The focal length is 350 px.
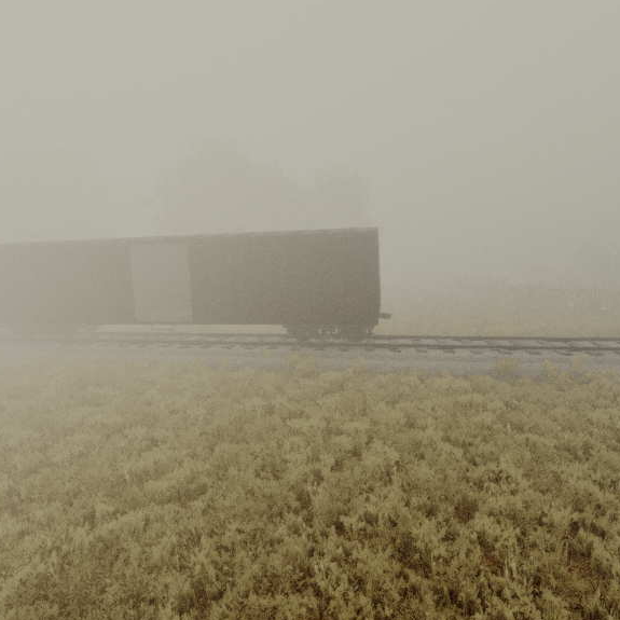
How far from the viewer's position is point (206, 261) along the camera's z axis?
1453cm

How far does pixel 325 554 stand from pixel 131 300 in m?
13.7

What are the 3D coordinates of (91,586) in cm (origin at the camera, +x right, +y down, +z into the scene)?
(-279, 351, 458)

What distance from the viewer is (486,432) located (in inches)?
326

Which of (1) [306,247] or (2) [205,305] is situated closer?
(1) [306,247]

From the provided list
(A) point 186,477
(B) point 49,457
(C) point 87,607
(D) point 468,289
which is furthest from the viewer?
(D) point 468,289

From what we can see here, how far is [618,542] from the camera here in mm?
5116

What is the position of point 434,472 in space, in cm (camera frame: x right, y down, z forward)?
(237, 309, 667)

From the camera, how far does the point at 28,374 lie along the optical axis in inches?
521

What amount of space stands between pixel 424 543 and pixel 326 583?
1.47 metres

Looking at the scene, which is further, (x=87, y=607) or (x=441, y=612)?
(x=87, y=607)

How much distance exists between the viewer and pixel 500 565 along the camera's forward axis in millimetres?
5153

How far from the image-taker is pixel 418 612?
4203 millimetres

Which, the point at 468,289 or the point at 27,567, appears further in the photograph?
the point at 468,289

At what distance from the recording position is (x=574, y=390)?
10.2 metres

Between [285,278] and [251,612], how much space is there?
10981 millimetres

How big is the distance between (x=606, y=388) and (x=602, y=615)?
7980mm

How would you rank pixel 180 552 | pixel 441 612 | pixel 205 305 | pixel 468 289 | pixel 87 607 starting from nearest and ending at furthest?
pixel 441 612
pixel 87 607
pixel 180 552
pixel 205 305
pixel 468 289

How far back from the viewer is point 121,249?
15.2 meters

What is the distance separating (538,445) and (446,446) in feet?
6.24

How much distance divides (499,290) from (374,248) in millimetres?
23267
